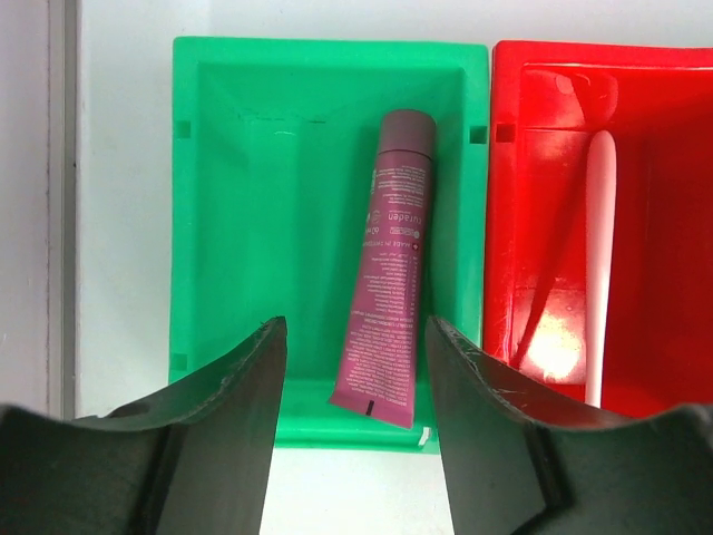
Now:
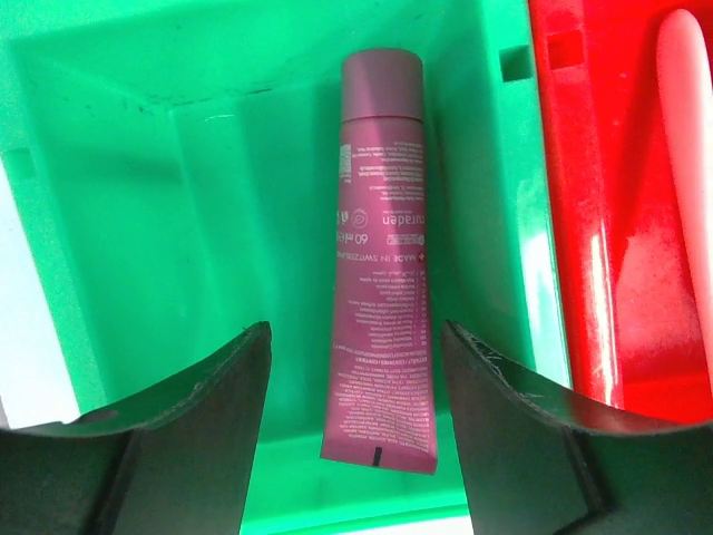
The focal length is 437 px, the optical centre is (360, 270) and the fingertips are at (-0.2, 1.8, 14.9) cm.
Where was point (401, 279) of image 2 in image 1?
[397, 259]
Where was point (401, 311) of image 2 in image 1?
[395, 283]
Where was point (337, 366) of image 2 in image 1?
[351, 325]
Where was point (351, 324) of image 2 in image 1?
[363, 293]
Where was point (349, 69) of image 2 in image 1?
[389, 119]
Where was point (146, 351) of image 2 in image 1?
[218, 272]
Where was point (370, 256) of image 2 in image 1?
[379, 242]
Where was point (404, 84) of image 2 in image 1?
[421, 135]
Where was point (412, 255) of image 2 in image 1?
[407, 243]
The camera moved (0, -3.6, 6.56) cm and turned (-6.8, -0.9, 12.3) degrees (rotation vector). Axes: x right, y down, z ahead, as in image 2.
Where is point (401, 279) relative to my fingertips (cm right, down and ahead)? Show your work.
Same point in image 1: (397, 259)
Lens distortion: small
With the camera's turn undone = (397, 259) rotated by (6.8, 0.9, -12.3) degrees = (395, 199)
Shift in y = 199 − 279 = -80 px
Pixels from centre = 199 − 270 = -71 px
Depth = (focal length × move down − pixels from centre × move ahead) / shift = (437 × (-3.6) − (-71) × 6.56) / (-80) = (-1573.2 − (-465.76)) / (-80) = -1107.44 / (-80) = 13.8 cm
Right of the camera = (x − centre x) × depth / focal length = (401 − 360) × 13.8 / 437 = 1.3 cm
Down from the camera = (y − centre y) × depth / focal length = (279 − 270) × 13.8 / 437 = 0.3 cm
From the fingertips = (right, down, depth) − fingertips = (1.3, 0.3, 13.8) − (-0.2, 1.8, 14.9) = (1.5, -1.5, -1.1) cm
Would the fingertips close on that exact spot? no
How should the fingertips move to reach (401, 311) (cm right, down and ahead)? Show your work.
Same point in image 1: (395, 283)
Lens distortion: small
With the camera's turn undone = (395, 283) rotated by (6.8, 0.9, -12.3) degrees = (398, 223)
Shift in y = 223 − 311 = -88 px
Pixels from centre = 223 − 270 = -47 px
Depth = (focal length × move down − pixels from centre × move ahead) / shift = (437 × (-3.6) − (-47) × 6.56) / (-88) = (-1573.2 − (-308.32)) / (-88) = -1264.88 / (-88) = 14.4 cm
Right of the camera = (x − centre x) × depth / focal length = (401 − 360) × 14.4 / 437 = 1.4 cm
Down from the camera = (y − centre y) × depth / focal length = (311 − 270) × 14.4 / 437 = 1.4 cm
From the fingertips = (right, down, depth) − fingertips = (1.4, 1.4, 14.4) − (-0.2, 1.8, 14.9) = (1.6, -0.4, -0.5) cm
Would the fingertips close on that exact spot? yes
